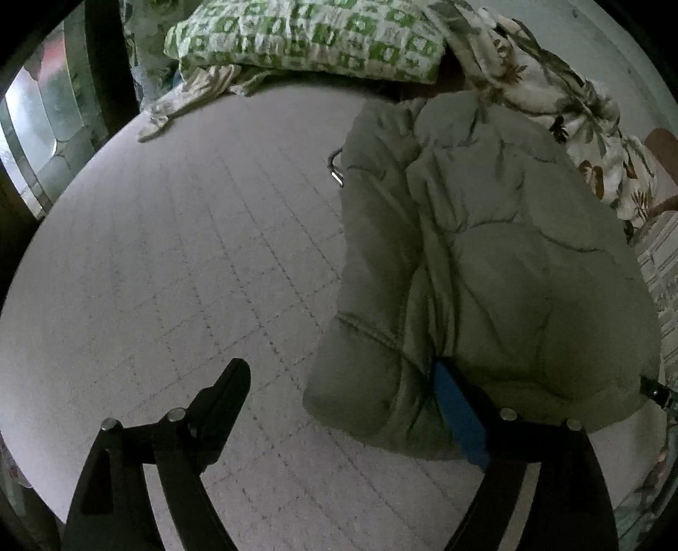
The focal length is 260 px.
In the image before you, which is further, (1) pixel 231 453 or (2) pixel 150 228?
(2) pixel 150 228

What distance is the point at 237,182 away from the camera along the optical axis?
0.233 meters

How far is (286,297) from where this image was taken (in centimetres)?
18.2

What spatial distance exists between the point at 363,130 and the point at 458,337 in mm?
173

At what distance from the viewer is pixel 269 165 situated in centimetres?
25.1

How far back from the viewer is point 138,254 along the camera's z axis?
0.584 ft

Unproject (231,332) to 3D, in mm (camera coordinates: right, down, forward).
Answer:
(-71, 28, 163)

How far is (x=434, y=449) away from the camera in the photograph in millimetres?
96

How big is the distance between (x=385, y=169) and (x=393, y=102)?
1.261 ft

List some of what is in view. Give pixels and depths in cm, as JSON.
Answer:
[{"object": "pale bed cover", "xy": [178, 263], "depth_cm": 18.0}, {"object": "jacket", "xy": [487, 263], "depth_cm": 12.3}]

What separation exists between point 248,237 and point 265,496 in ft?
0.625

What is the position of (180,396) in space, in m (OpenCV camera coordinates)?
(-0.102, 0.068, 0.136)

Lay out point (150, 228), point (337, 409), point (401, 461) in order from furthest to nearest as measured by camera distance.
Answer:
point (150, 228) > point (401, 461) > point (337, 409)

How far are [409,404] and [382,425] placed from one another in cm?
1.4

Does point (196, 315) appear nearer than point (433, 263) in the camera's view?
No

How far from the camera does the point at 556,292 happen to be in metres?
0.109

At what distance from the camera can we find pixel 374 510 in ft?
0.397

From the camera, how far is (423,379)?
0.095 metres
